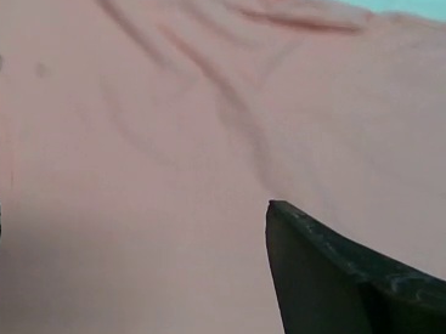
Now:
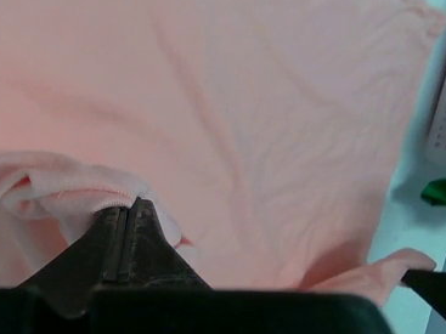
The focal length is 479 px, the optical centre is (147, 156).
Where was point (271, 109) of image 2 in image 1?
hidden
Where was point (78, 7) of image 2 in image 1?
[195, 210]
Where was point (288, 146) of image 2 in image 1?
hidden
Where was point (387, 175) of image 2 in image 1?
out of view
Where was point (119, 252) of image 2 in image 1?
on the gripper
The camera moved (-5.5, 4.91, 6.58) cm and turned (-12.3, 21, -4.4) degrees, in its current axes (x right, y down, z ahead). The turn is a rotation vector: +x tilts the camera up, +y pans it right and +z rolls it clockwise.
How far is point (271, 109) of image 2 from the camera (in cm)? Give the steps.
Match in image 1: hidden, so can't triangulate
Depth by eye ≈ 40.7 cm
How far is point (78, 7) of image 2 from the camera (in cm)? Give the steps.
Match in image 1: (195, 210)
Lens distortion: small
Corrected for the turn = (195, 210) rotated by (12.3, -21, 4.4) degrees = (15, 102)
Shift in y = 102 − 7 = 95 px
Pixels from centre = 102 − 156 = -54 px
Depth = (focal length × move down − pixels from centre × move ahead) / shift = (479 × 4.91 − (-54) × 6.58) / 95 = (2351.89 − (-355.32)) / 95 = 2707.21 / 95 = 28.5 cm
